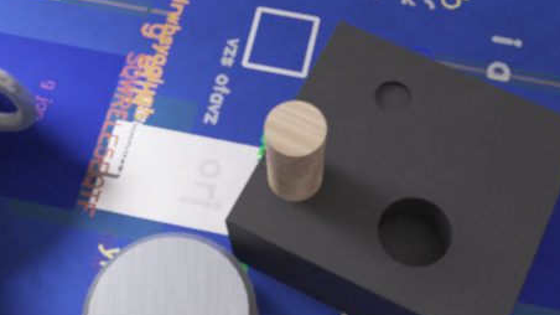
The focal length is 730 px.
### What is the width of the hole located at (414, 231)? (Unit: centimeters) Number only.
3

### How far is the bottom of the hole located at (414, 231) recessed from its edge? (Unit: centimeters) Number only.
3

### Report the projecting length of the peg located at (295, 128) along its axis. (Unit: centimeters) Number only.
5

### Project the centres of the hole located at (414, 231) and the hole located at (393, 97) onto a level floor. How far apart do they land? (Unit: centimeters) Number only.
7

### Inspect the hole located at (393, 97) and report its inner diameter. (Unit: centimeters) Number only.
2

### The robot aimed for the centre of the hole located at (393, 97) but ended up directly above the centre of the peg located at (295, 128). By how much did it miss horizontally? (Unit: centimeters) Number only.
7

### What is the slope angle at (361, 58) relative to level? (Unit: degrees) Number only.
0

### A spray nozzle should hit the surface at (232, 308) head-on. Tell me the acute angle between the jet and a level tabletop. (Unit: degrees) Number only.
90

